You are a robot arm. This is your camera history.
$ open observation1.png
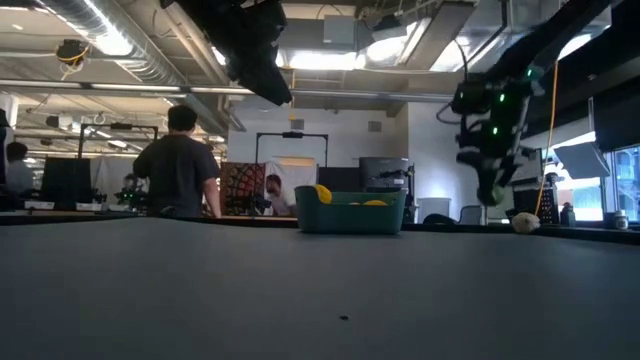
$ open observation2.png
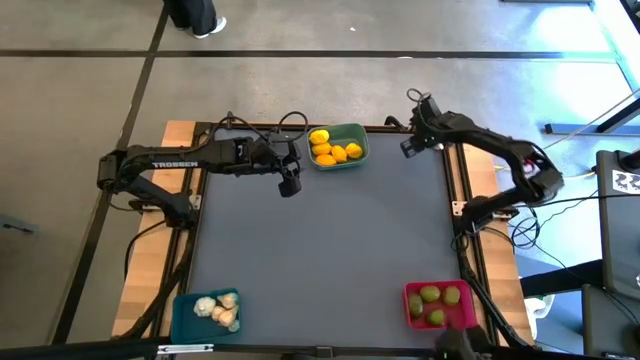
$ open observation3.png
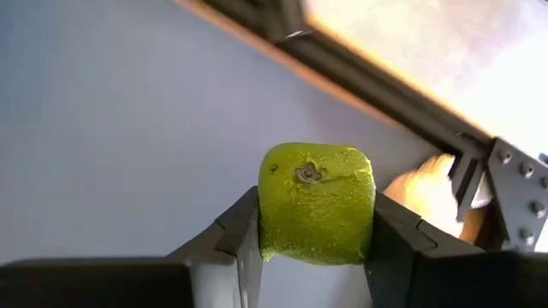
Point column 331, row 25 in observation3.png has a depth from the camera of 173 millimeters.
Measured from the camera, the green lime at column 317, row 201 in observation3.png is 82 millimeters away.
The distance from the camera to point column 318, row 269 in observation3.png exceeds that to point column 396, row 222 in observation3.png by 119 millimeters.
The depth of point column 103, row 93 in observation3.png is 168 millimeters.
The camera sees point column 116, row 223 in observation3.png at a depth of 168 millimeters.
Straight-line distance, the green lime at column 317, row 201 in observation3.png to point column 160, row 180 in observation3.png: 124 millimeters.
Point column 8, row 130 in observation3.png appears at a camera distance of 159 millimeters.
